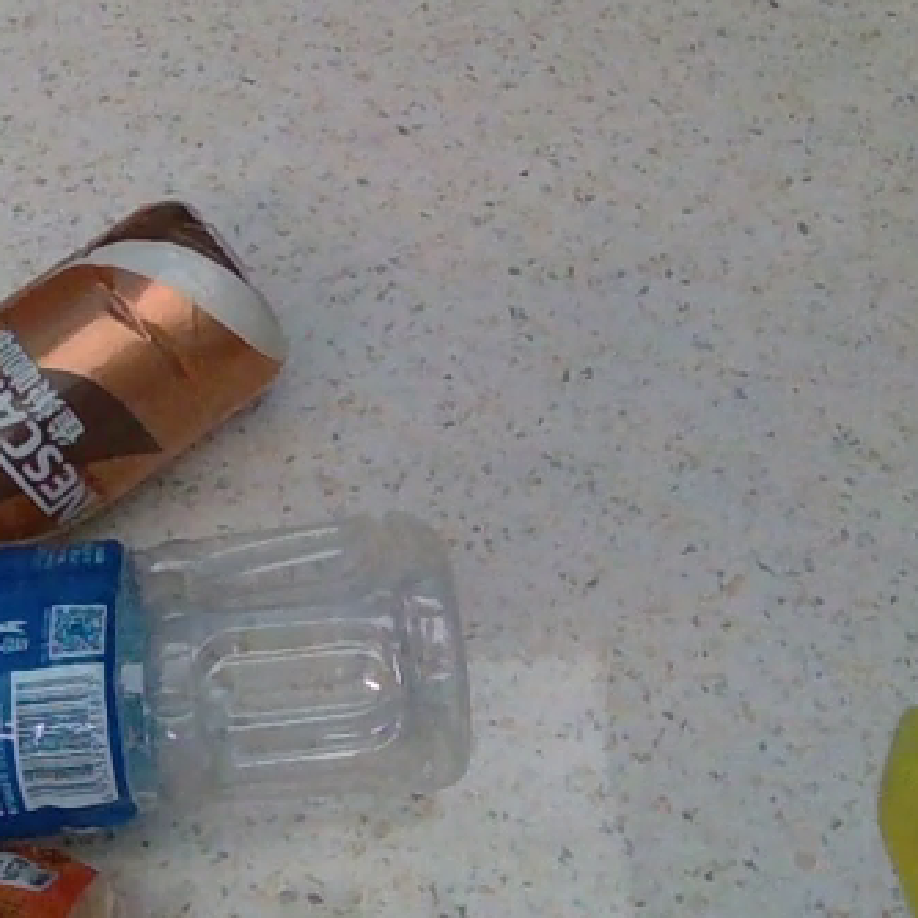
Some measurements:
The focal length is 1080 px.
which one closer to gripper, the brown Nescafe bottle at [61, 399] or the blue-labelled bottle at [37, 688]?
(A) the brown Nescafe bottle (B) the blue-labelled bottle
Answer: (B) the blue-labelled bottle
